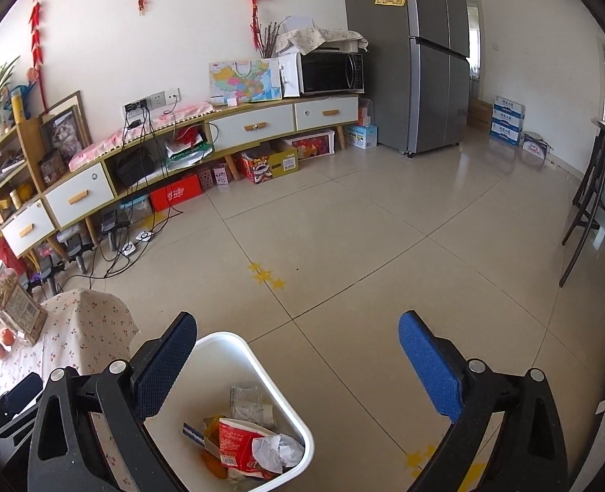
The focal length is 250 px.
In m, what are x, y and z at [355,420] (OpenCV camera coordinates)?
(0.113, 0.367, 0.423)

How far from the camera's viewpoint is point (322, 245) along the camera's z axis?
2.837 ft

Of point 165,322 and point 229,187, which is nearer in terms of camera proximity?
point 165,322

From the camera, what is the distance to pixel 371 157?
1.47 m

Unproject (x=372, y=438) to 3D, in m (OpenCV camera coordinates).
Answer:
(0.146, 0.395, 0.387)

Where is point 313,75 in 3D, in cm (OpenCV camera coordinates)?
(6.4, -92.7, 113.0)

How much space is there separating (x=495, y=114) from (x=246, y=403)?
3481 millimetres

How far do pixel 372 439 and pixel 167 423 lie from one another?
39.6 centimetres

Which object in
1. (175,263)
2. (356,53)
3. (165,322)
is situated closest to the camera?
(165,322)

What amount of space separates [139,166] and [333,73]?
1.16 m

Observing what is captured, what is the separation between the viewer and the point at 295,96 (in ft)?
4.01

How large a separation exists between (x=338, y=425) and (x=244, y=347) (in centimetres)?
30.6

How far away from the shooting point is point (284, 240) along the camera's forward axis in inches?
35.39

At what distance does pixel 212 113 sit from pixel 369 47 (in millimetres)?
1126

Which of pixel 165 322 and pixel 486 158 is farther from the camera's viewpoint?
pixel 486 158

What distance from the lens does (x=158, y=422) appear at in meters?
0.28

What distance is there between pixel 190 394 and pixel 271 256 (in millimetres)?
554

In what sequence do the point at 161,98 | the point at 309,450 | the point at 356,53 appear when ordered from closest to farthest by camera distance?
the point at 309,450, the point at 161,98, the point at 356,53

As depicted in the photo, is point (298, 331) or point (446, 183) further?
point (446, 183)

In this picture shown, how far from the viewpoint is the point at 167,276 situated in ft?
2.61

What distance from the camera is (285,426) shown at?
39.5 cm

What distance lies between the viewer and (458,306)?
1.998ft

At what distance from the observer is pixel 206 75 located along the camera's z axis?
1098 mm
